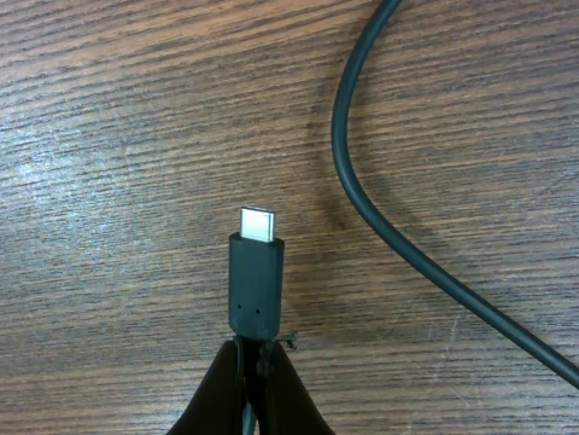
Q: What depth would a depth sensor at the camera report for point (176,307)?
A: Approx. 112 millimetres.
Q: What is the direct line distance between point (298,244) and point (415,155)?
A: Approx. 38 millimetres.
Q: Please estimate how far point (533,322) lies from point (186,213).
A: Approx. 97 millimetres.
Q: What's the 3D distance point (176,307) to point (503,267)?
A: Approx. 89 millimetres.
Q: Distance of point (503,267) from the lens?
A: Approx. 106 millimetres.
